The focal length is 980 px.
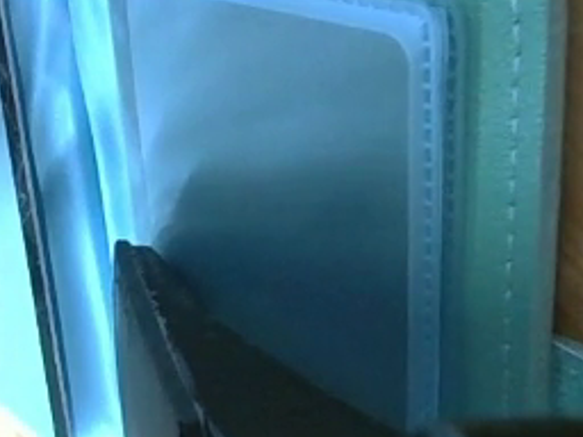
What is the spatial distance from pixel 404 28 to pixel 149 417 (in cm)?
5.0

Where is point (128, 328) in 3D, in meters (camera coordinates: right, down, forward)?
(-0.022, 0.015, 0.131)

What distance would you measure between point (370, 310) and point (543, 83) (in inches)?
1.37

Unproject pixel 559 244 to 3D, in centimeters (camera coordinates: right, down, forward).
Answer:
(2.5, 0.2, 10.4)

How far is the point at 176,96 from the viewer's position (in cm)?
13.0

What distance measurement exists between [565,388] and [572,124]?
0.03m

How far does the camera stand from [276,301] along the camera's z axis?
0.421 ft

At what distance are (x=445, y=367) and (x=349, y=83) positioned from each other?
0.107 ft

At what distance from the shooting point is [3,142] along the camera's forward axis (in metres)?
0.16

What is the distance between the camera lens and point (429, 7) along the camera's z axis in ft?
0.33

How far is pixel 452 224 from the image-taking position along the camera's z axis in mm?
107

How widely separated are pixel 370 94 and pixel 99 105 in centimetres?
5.0

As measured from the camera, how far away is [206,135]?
0.13 m

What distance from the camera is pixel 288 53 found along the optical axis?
0.375ft

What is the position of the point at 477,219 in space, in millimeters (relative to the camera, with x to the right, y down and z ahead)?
(18, 0, 105)

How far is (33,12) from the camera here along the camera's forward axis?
0.470ft

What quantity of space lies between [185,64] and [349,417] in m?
0.06

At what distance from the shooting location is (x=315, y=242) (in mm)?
120
